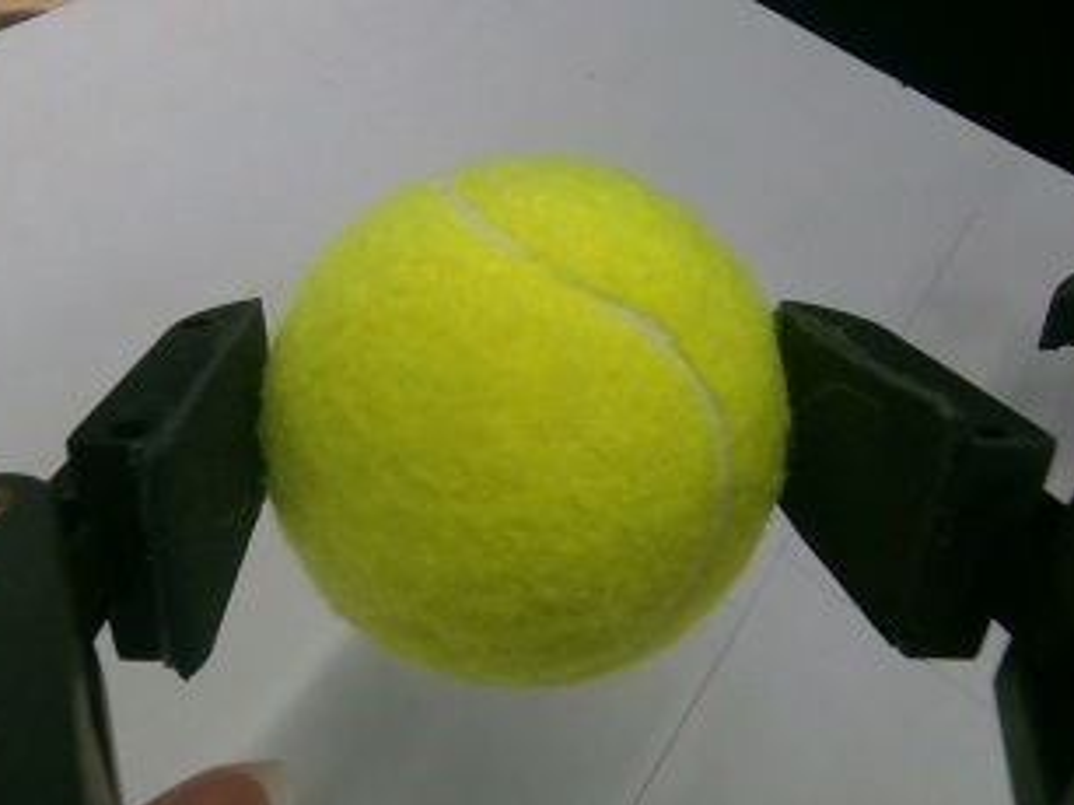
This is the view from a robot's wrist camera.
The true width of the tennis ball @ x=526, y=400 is 2.6 in.
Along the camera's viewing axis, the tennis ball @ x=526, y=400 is 3.2 in out.
